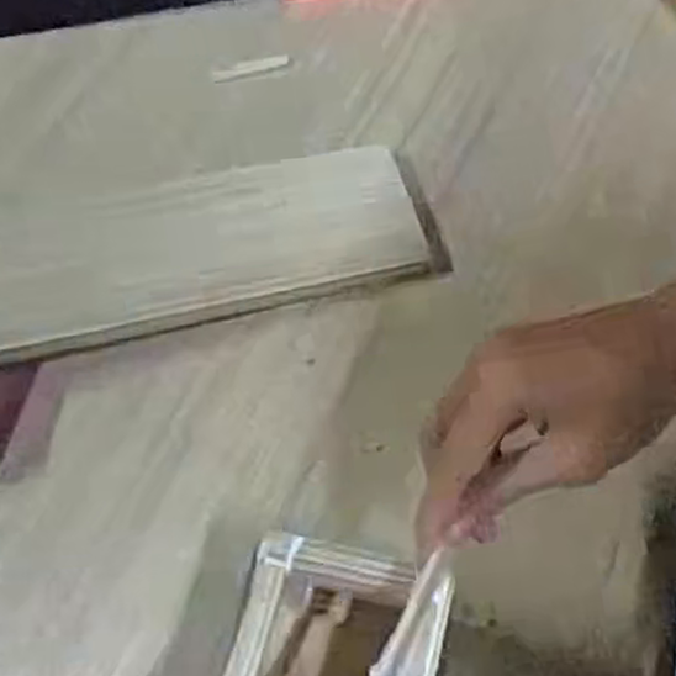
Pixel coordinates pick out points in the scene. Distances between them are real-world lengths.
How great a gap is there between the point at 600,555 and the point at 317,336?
0.707 feet

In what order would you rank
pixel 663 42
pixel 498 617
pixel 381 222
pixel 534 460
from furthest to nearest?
pixel 663 42
pixel 381 222
pixel 498 617
pixel 534 460

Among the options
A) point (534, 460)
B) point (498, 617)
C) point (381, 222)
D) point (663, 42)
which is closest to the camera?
point (534, 460)

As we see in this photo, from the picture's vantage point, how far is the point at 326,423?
1.946ft

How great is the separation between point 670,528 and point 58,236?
0.40 metres

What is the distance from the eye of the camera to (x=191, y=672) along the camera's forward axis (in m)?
0.52

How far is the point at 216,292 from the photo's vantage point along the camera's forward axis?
0.60 metres

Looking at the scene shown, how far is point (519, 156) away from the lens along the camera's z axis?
0.67 meters

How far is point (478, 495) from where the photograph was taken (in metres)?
0.41

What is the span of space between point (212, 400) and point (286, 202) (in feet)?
0.46

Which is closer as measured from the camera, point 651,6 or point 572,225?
point 572,225

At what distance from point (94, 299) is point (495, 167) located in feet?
0.93

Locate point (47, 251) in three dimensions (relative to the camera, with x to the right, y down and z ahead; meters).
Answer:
(-0.174, -0.053, 0.601)

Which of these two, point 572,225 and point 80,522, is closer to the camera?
point 80,522

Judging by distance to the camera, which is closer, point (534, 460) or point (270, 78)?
point (534, 460)

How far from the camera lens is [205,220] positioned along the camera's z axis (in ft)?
2.03

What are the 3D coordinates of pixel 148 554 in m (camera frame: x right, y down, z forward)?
(-0.104, 0.120, 0.548)

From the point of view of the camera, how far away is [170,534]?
554mm

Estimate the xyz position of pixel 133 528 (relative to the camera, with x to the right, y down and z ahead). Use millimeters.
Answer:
(-113, 107, 557)

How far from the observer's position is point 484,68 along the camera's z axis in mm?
707

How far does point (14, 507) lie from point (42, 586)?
0.05 meters

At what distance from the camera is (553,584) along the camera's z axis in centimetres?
52.3

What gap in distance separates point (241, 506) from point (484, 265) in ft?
0.71
